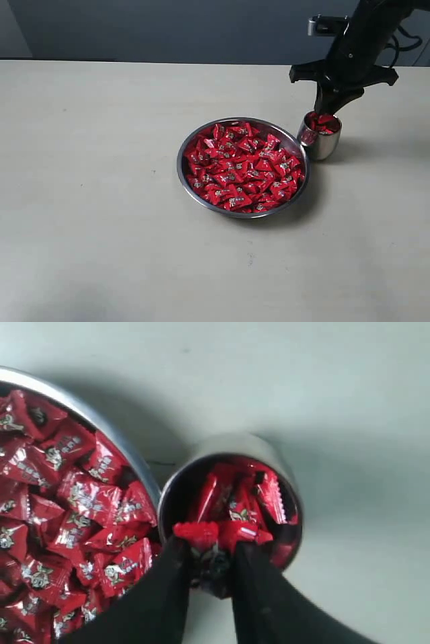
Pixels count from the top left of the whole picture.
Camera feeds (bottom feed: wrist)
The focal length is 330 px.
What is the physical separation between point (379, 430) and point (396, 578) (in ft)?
0.337

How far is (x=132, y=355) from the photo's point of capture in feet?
0.689

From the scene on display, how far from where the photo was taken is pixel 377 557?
230 mm

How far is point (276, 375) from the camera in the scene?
0.675ft

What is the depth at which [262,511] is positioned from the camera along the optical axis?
0.557 ft

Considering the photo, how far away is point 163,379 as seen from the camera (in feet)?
0.696

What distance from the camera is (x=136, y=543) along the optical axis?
0.705ft

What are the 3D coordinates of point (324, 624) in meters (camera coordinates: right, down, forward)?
(0.021, 0.028, 0.067)

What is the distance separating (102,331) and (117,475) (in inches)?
3.62

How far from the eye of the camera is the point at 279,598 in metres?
0.078

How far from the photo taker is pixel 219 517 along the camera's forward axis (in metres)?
0.168

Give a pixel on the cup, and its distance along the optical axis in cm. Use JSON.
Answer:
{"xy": [224, 446], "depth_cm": 16.0}

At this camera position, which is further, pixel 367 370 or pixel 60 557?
pixel 60 557

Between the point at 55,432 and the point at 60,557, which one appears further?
the point at 60,557

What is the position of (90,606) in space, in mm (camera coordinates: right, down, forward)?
(-84, 84, 230)

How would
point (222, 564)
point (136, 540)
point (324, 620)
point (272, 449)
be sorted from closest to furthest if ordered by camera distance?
point (324, 620) < point (222, 564) < point (272, 449) < point (136, 540)

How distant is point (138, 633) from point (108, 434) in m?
0.143

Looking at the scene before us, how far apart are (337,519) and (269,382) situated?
0.102 metres
